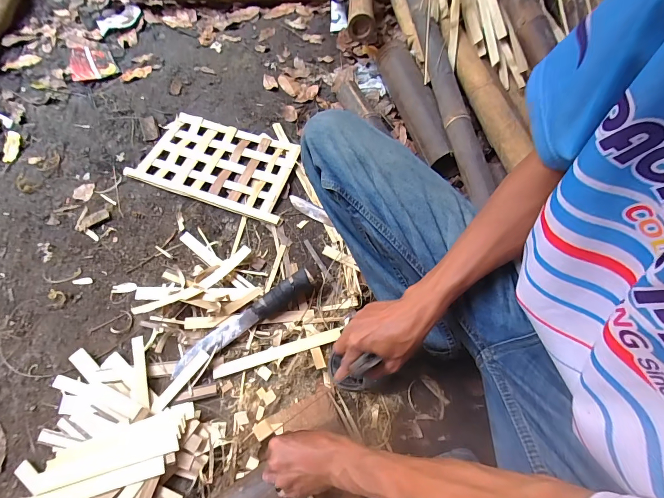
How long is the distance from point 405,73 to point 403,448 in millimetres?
837

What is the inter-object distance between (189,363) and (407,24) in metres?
1.088

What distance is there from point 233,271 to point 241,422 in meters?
0.280

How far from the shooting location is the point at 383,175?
46.6cm

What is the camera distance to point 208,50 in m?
1.029

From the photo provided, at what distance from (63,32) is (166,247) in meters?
0.858

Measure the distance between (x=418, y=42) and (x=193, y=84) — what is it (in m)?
0.658

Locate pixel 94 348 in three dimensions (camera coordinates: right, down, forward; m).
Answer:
(-0.448, 0.188, 0.628)

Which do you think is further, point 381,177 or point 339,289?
point 339,289

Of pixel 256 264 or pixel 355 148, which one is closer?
pixel 355 148

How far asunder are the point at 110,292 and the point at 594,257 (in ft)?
2.582

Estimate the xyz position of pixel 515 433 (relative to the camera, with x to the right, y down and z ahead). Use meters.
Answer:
(0.189, 0.190, 0.343)

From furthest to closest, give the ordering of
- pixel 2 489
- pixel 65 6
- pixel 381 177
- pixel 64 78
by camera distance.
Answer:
pixel 65 6, pixel 64 78, pixel 2 489, pixel 381 177

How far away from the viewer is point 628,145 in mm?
218

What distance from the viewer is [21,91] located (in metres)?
0.904

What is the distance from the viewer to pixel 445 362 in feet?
2.058

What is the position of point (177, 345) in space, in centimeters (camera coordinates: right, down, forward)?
(-29.2, 18.2, 62.9)

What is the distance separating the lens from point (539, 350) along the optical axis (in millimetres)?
372

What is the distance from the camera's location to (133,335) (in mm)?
643

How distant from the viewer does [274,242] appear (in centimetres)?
74.4

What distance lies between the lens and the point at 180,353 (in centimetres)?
62.4

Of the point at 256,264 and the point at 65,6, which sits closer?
the point at 256,264

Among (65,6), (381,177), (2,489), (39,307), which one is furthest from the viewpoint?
(65,6)
